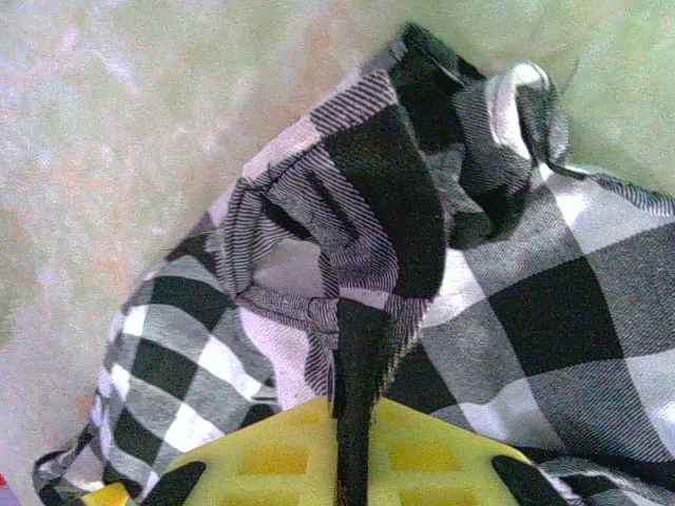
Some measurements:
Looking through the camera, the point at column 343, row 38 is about 17.2 centimeters away.
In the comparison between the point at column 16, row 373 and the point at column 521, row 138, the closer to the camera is the point at column 521, row 138.
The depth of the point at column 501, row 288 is 16.2 centimeters.
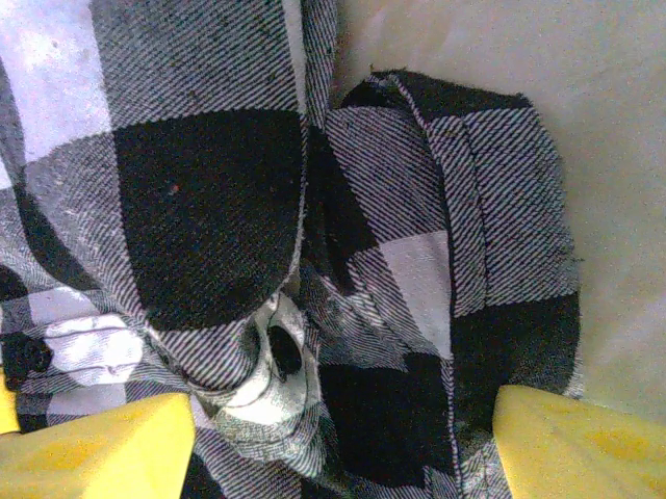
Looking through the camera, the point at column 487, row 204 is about 8.1 centimeters away.
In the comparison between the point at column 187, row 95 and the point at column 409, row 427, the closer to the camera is the point at column 187, row 95.
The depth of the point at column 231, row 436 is 9.0 centimeters.
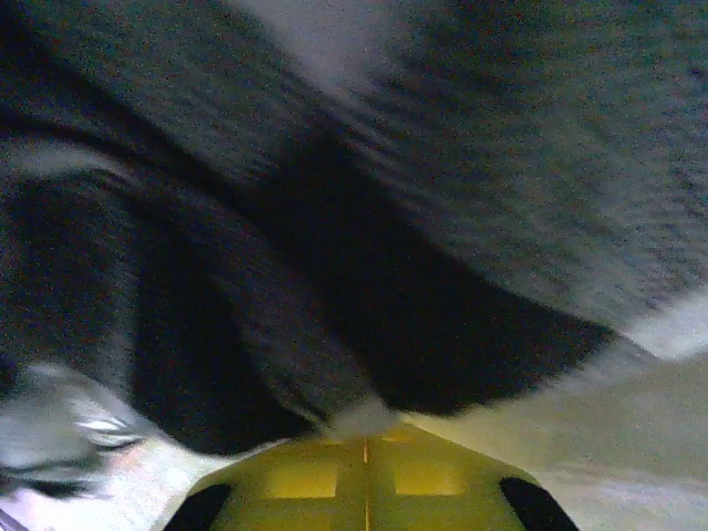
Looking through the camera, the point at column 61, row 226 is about 9.5 centimeters away.
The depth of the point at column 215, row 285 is 9.1 centimeters.
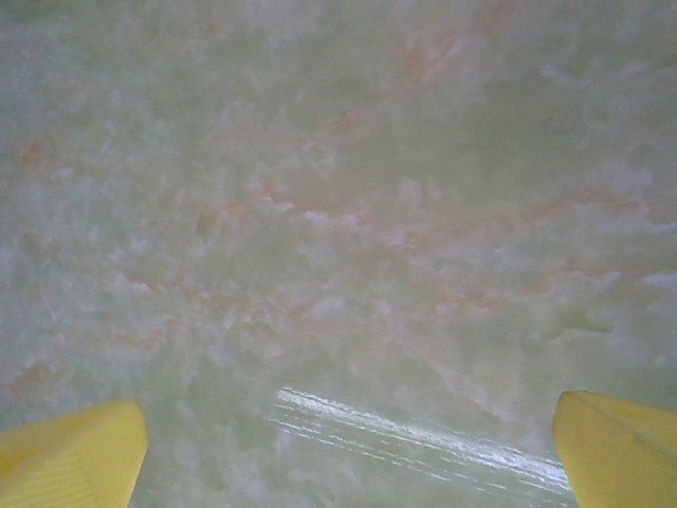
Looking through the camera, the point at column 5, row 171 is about 36.3 centimeters away.
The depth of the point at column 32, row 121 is 34.7 centimeters.
